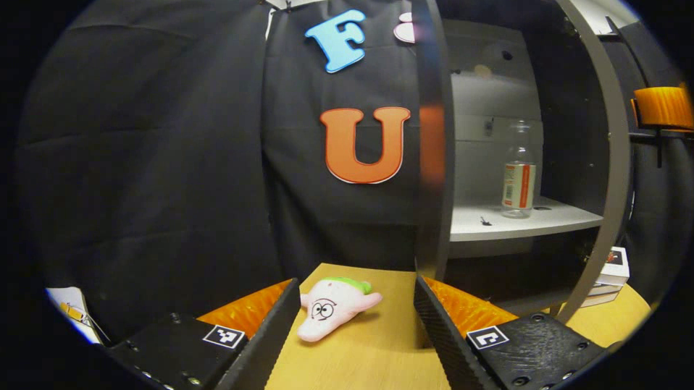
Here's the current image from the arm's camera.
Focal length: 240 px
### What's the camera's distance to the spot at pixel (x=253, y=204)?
76.3 cm

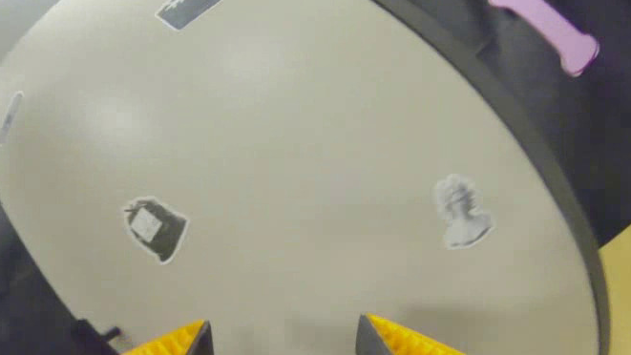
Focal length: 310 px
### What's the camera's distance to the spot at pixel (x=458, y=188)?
14.5 cm

